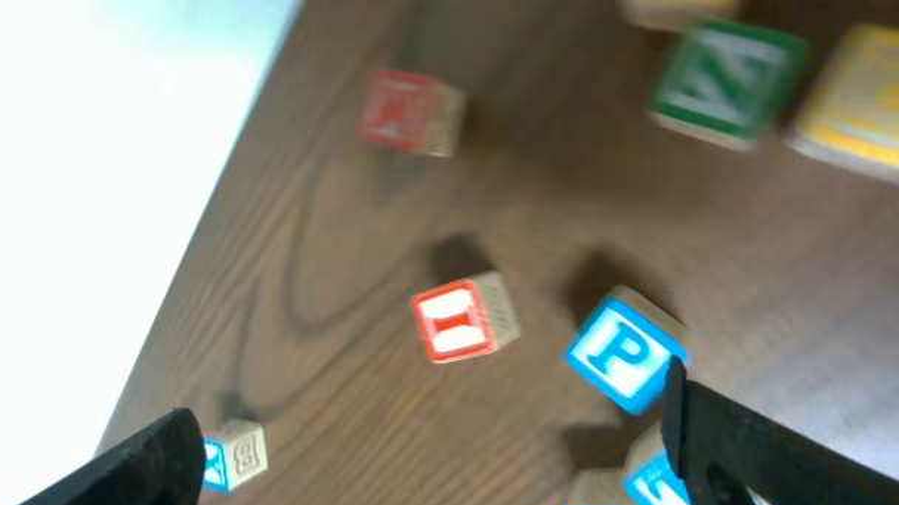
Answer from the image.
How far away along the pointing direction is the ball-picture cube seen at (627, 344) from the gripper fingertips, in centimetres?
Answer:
around 6.5 centimetres
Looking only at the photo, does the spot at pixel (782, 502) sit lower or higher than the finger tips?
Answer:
lower
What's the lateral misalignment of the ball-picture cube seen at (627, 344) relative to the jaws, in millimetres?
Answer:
right by 70 millimetres
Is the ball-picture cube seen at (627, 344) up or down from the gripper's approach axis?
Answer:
down
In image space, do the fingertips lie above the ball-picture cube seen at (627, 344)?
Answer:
no
